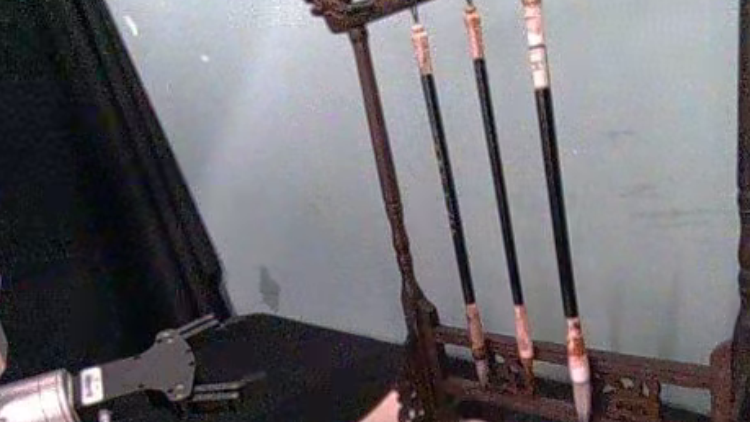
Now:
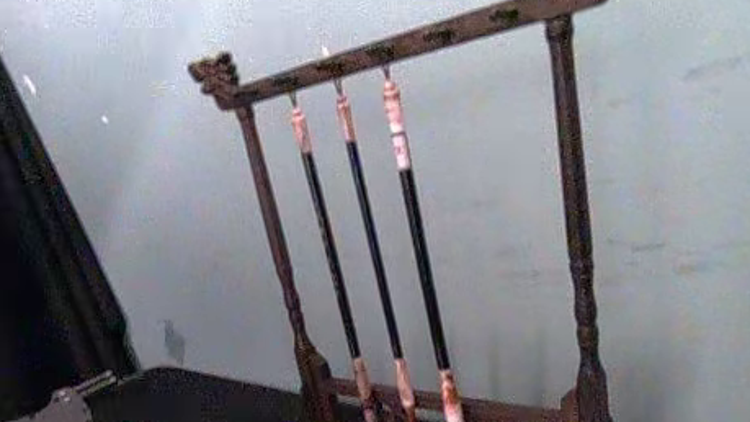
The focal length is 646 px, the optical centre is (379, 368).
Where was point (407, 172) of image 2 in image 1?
[544, 91]
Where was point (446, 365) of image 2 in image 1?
[574, 313]
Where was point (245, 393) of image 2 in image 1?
[341, 342]
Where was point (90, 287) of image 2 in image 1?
[188, 233]
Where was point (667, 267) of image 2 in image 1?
out of view
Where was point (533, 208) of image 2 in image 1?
[678, 138]
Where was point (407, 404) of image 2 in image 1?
[525, 356]
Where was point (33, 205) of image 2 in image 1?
[135, 150]
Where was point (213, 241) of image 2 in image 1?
[312, 184]
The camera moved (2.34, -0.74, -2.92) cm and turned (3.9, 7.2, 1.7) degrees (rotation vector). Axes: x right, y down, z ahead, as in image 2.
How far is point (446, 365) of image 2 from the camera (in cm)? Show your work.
Match in image 1: (574, 313)
Lens distortion: small
Without the rotation = (574, 313) rotated by (-3.9, -7.2, -1.7) degrees = (487, 354)
Disparity in x = 487 − 446 = 41 px
Pixels from centre = 487 − 379 = 108 px
Depth = (focal length × move right − pixels from centre × move ahead) / disparity = (646 × 2.34 − 108 × (-2.92)) / 41 = (1511.64 − (-315.36)) / 41 = 1827 / 41 = 44.6 cm
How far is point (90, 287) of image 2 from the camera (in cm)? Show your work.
Match in image 1: (188, 233)
Lens distortion: small
Without the rotation = (188, 233) rotated by (-3.9, -7.2, -1.7) degrees = (95, 280)
Disparity in y = 280 − 287 = -7 px, too small to triangulate
Depth ≈ 104.8 cm
